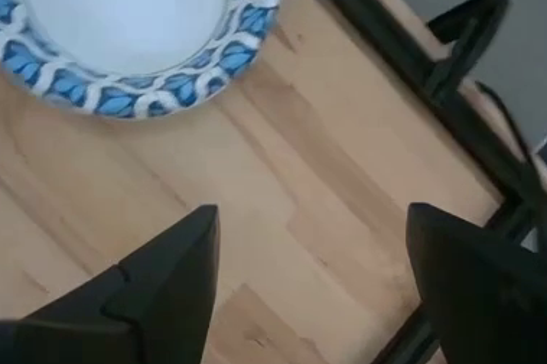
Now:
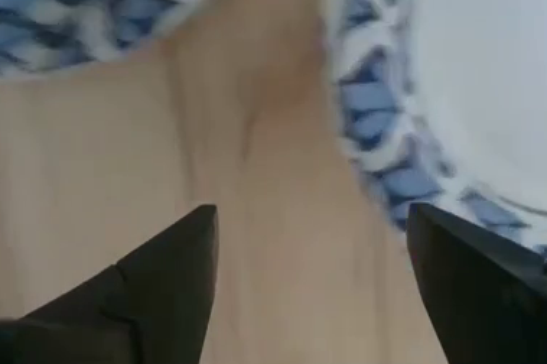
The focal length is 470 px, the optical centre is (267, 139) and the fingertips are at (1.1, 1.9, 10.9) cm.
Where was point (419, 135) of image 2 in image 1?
[69, 68]
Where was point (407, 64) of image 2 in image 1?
[45, 45]
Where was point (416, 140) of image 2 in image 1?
[64, 69]
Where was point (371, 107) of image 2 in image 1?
[23, 64]
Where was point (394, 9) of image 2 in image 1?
[13, 24]
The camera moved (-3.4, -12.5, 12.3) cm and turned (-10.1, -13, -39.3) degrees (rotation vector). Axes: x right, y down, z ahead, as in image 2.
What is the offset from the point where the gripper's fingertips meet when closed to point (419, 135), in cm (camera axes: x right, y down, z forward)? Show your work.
Match in image 1: (69, 68)
Lens distortion: small
Corrected for the turn = (69, 68) rotated by (10.1, 13, 39.3) degrees = (286, -86)
Shift in y = -86 − 135 = -221 px
Pixels from centre = -86 − 139 = -225 px
Depth = (focal length × move down − pixels from centre × move ahead) / shift = (470 × (-12.5) − (-225) × 12.3) / (-221) = (-5875 − (-2767.5)) / (-221) = -3107.5 / (-221) = 14.1 cm
Right of the camera = (x − centre x) × depth / focal length = (419 − 267) × 14.1 / 470 = 4.6 cm
Down from the camera = (y − centre y) × depth / focal length = (135 − 139) × 14.1 / 470 = -0.1 cm
Offset = (right, down, depth) − fingertips = (4.6, -0.1, 14.1) − (1.1, 1.9, 10.9) = (3.5, -2.0, 3.2) cm
Would the fingertips close on that exact spot? no
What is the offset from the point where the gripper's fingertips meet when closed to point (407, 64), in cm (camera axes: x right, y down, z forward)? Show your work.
Match in image 1: (45, 45)
Lens distortion: small
Corrected for the turn = (45, 45) rotated by (10.1, 13, 39.3) degrees = (282, -120)
Shift in y = -120 − 64 = -184 px
Pixels from centre = -120 − 139 = -259 px
Depth = (focal length × move down − pixels from centre × move ahead) / shift = (470 × (-12.5) − (-259) × 12.3) / (-184) = (-5875 − (-3185.7)) / (-184) = -2689.3 / (-184) = 14.6 cm
Right of the camera = (x − centre x) × depth / focal length = (407 − 267) × 14.6 / 470 = 4.3 cm
Down from the camera = (y − centre y) × depth / focal length = (64 − 139) × 14.6 / 470 = -2.3 cm
Offset = (right, down, depth) − fingertips = (4.3, -2.3, 14.6) − (1.1, 1.9, 10.9) = (3.2, -4.2, 3.7) cm
Would the fingertips close on that exact spot? no
